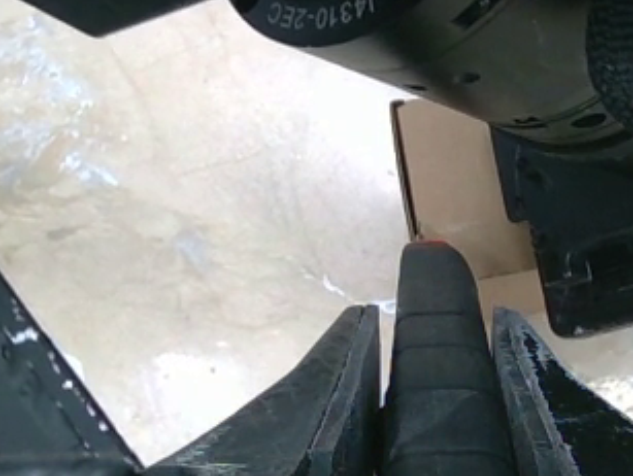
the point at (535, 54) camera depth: 11 centimeters
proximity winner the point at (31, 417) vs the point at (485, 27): The point at (485, 27)
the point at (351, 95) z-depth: 37 centimeters
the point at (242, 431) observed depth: 9 centimeters
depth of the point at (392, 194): 35 centimeters
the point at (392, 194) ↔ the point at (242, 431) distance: 27 centimeters
